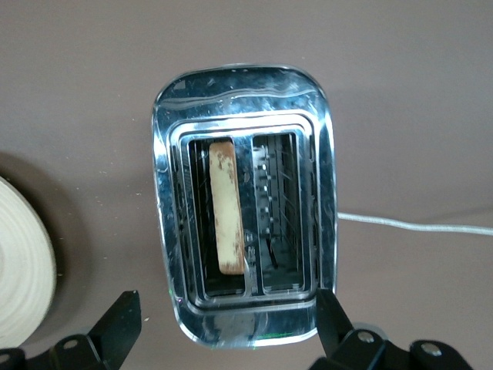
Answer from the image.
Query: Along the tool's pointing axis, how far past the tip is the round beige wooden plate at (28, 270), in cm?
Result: Roughly 24 cm
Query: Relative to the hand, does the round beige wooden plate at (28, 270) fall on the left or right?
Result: Left
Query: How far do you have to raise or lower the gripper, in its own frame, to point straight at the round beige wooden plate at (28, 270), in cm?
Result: 8 cm down
